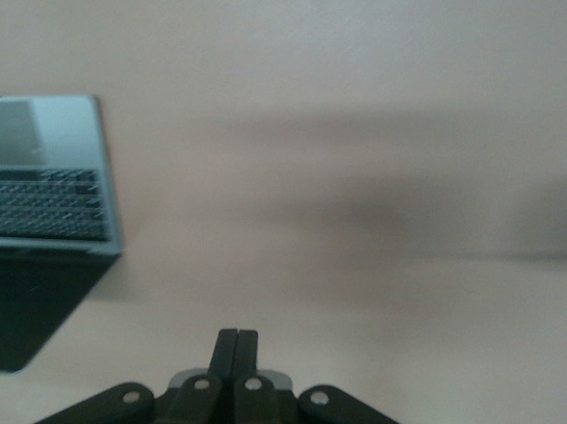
- in the picture how much farther away point 426,118 is than point 211,393
Give it in centimetres. Round it. Answer in JSON.
- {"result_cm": 32}
- From this vantage point, how far off is point 417,288? Give it in centimetres. Round it. Answer in JSON.
- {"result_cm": 52}
- Taking 80cm as the threshold, is the laptop seen at 25,186 beyond it from the camera? Answer in JSON.
- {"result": false}
- Is point 229,73 farther from the camera than point 566,390? Answer in JSON.
- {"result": false}
- How much more remote from the camera is point 100,41 than point 391,423? Give it in centimetres. Round it. Answer in JSON.
- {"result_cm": 35}
